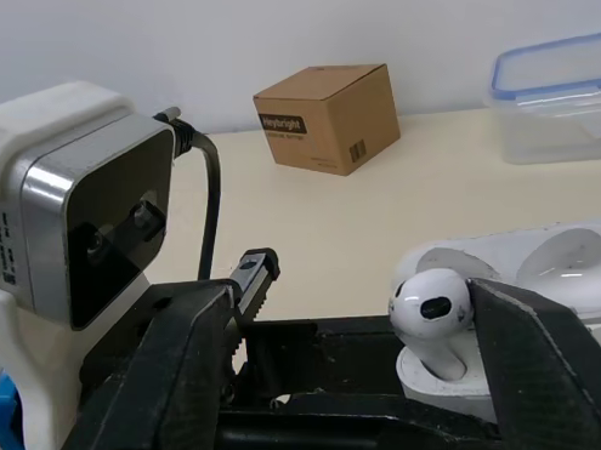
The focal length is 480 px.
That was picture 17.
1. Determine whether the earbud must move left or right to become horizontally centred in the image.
left
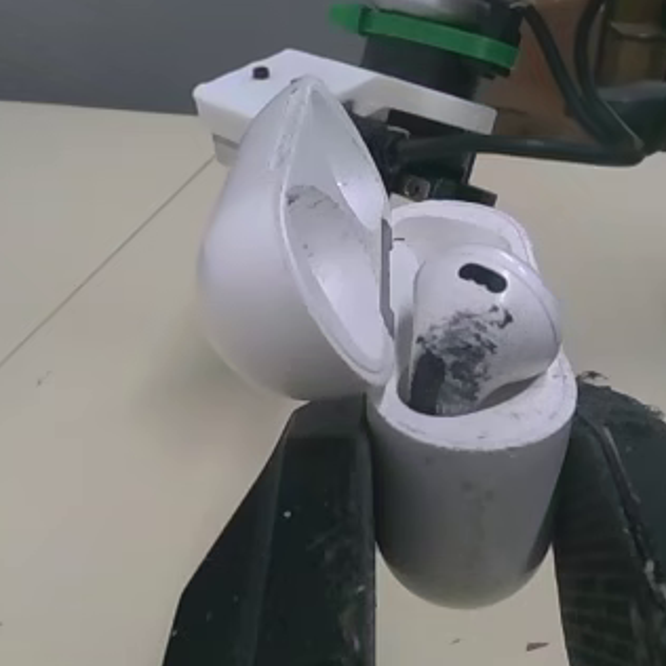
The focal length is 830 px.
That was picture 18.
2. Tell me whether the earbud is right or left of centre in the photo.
right
